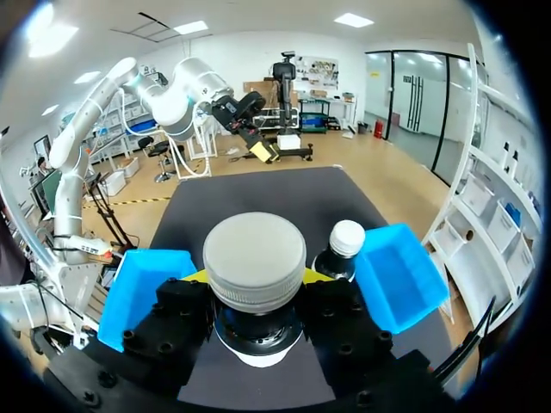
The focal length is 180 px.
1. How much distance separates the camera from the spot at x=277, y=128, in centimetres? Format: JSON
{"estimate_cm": 333.3}
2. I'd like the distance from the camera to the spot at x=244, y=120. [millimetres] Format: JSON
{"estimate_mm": 377}
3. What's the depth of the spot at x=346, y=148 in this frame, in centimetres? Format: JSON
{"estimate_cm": 293.7}
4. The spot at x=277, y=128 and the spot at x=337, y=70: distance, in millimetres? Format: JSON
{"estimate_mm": 2363}
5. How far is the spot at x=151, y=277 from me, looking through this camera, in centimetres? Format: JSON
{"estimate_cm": 33.2}
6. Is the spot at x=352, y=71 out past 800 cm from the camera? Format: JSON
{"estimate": false}
